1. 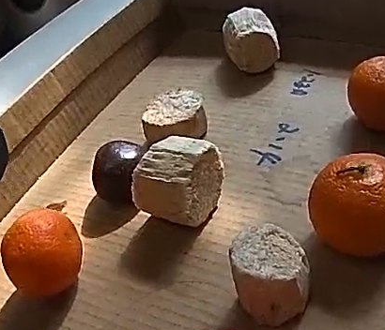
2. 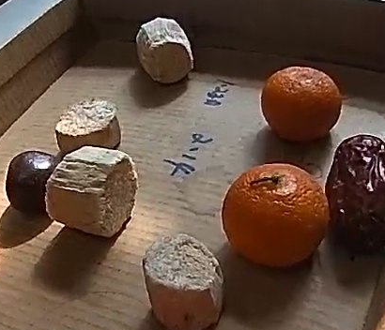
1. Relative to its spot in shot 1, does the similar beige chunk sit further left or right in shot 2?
Left
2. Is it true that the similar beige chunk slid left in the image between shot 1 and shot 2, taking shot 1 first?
Yes
